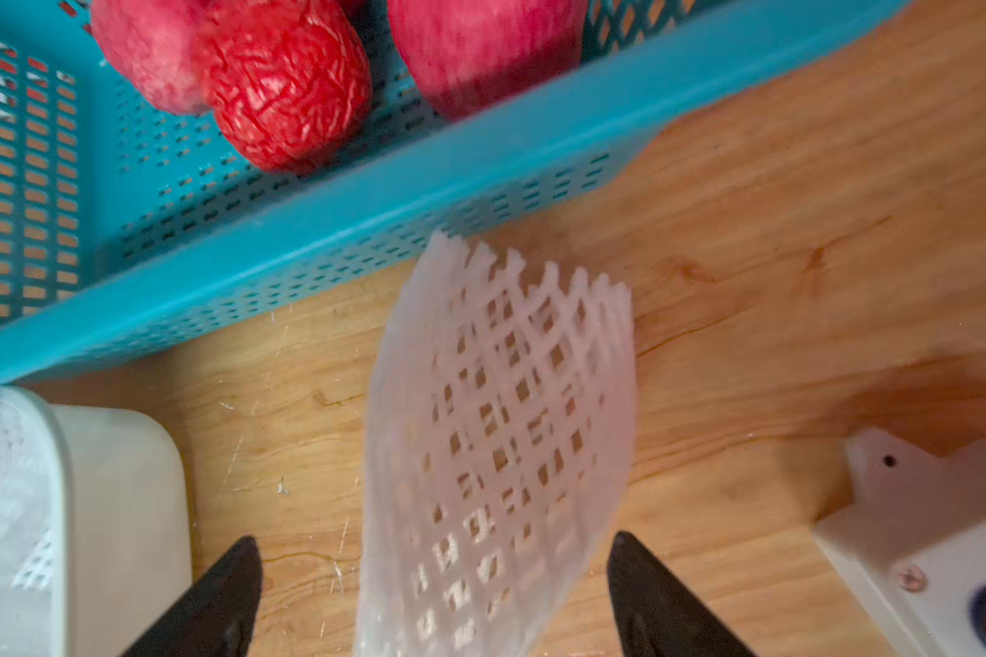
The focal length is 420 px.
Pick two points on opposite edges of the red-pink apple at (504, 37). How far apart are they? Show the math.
True size ≈ 6.3 cm
Opposite edges: (393, 37), (581, 37)
Apparent size = 581 - 393 = 188 px
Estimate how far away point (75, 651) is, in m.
0.137
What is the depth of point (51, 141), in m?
0.245
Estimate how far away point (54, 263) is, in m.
0.228
